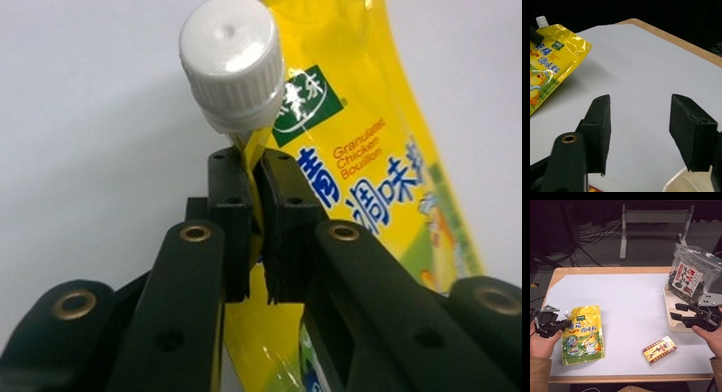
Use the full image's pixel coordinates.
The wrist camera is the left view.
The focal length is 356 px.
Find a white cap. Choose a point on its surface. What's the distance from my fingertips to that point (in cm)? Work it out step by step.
Where the fingertips would meet: pixel (242, 180), depth ≈ 10.8 cm
White cap: pixel (232, 61), depth ≈ 8.0 cm
Forward = object depth - fingertip depth = 8.0 - 10.8 = -2.8 cm
Right of the fingertips ≈ -0.3 cm
Down from the fingertips ≈ -2.6 cm
Distance = √(forward² + right² + down²) = √((-2.8)² + (-0.3)² + (-2.6)²) = 3.8 cm
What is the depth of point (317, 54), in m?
0.12
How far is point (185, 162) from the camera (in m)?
0.20
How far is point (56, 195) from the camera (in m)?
0.18
